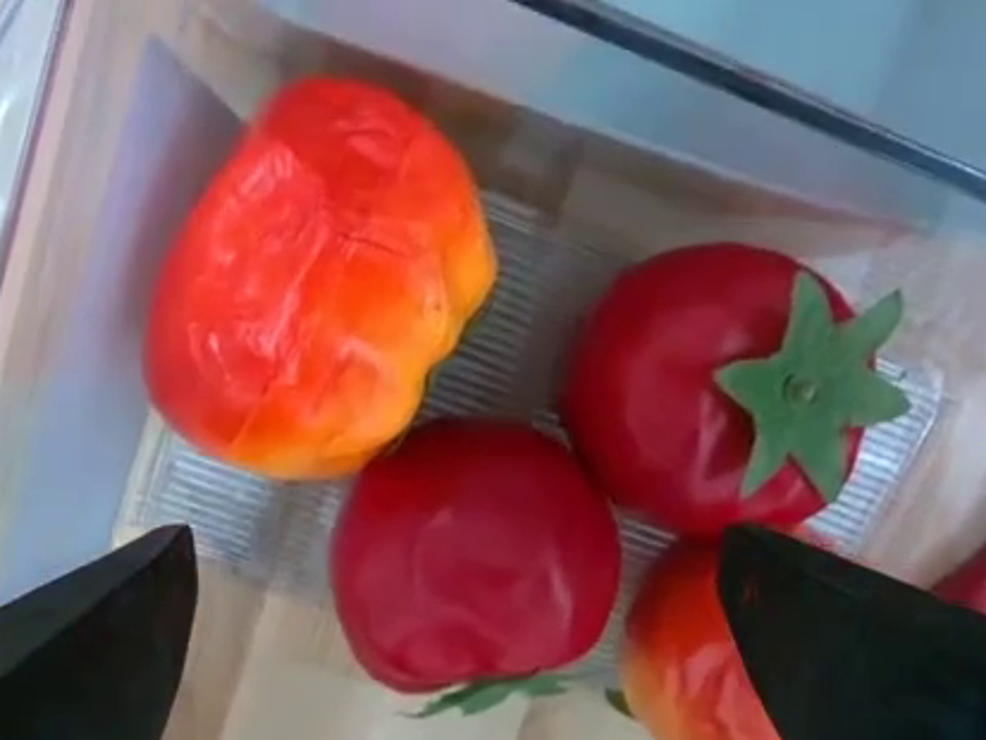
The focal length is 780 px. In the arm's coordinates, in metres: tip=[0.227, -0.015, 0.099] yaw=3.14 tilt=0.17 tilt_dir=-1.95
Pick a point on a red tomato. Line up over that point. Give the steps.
Red tomato: at (478, 531)
Spot straight below the gripper: (421, 478)
Error right in the image ≈ 0.011 m
Error up in the image ≈ -0.009 m
Image right, in the arm's axes = (cos(yaw), sin(yaw)) = (cos(3.14), sin(3.14)) = (-1.000, 0.002)
Image up, in the arm's axes = (-sin(yaw), cos(yaw)) = (-0.002, -1.000)
Move = error right · image right + error up · image up = 0.011 · (-1.000, 0.002) + (-0.009) · (-0.002, -1.000) = (-0.011, 0.009) m
Target = tip + move = (0.227, -0.015) + (-0.011, 0.009) = (0.216, -0.006) m
Distance to move = √((-0.011)² + 0.009²) = 0.014 m
Lined up before moving (within 0.02 m)? 0.014 < 0.02, so yes
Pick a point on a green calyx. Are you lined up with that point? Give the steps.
Green calyx: at (812, 395)
Spot straight below the gripper: (421, 478)
Error right in the image ≈ 0.074 m
Error up in the image ≈ 0.018 m
Image right, in the arm's axes = (cos(yaw), sin(yaw)) = (cos(3.14), sin(3.14)) = (-1.000, 0.002)
Image up, in the arm's axes = (-sin(yaw), cos(yaw)) = (-0.002, -1.000)
Move = error right · image right + error up · image up = 0.074 · (-1.000, 0.002) + 0.018 · (-0.002, -1.000) = (-0.074, -0.018) m
Target = tip + move = (0.227, -0.015) + (-0.074, -0.018) = (0.153, -0.033) m
Distance to move = √((-0.074)² + (-0.018)²) = 0.076 m
Lined up (within 0.02 m)? 0.076 ≥ 0.02, so no
